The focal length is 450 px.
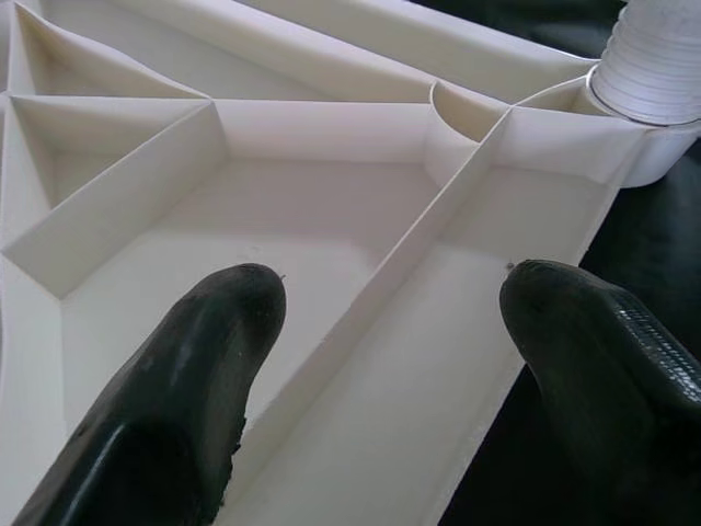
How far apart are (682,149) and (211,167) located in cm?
24.6

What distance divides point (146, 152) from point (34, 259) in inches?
2.77

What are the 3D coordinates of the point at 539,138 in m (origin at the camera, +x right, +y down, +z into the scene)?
(0.093, -0.061, 0.222)

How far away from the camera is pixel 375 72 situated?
26.6cm

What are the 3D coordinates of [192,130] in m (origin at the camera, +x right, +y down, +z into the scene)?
(-0.087, -0.069, 0.238)

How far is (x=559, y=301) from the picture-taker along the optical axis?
79 millimetres

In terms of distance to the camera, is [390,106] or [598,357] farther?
[390,106]

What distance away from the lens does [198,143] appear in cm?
24.4

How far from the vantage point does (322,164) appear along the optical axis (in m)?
0.255

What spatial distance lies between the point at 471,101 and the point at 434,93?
0.022 m

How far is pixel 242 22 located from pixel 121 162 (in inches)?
5.64

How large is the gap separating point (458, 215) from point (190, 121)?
0.487 feet

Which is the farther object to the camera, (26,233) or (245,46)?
(245,46)

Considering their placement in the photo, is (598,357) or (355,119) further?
(355,119)

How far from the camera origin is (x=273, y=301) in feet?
0.296

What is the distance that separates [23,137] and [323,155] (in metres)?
0.167

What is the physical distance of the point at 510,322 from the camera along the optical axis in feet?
0.314

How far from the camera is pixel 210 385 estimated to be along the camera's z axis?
0.064 metres

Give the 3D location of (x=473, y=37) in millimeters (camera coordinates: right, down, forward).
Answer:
(79, -146, 293)

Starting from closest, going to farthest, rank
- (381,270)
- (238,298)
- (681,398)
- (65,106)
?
(681,398) < (238,298) < (381,270) < (65,106)

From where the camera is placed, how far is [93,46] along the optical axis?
11.27 inches

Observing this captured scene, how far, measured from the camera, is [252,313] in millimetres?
82

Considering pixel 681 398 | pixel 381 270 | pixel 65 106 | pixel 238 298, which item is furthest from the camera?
pixel 65 106
